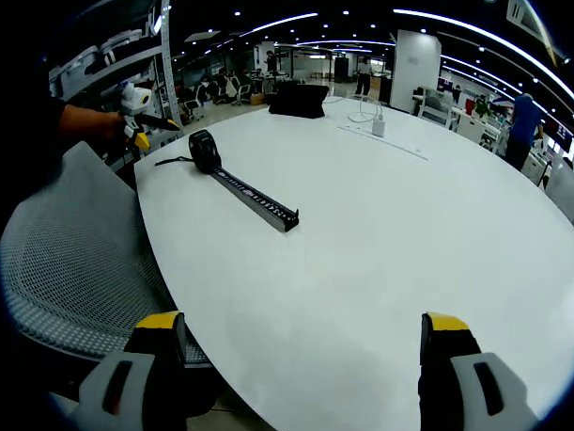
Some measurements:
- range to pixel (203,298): 0.193 m
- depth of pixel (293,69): 4.676 m
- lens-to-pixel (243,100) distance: 4.535 m
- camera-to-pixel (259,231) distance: 0.265 m
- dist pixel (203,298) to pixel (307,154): 0.354 m
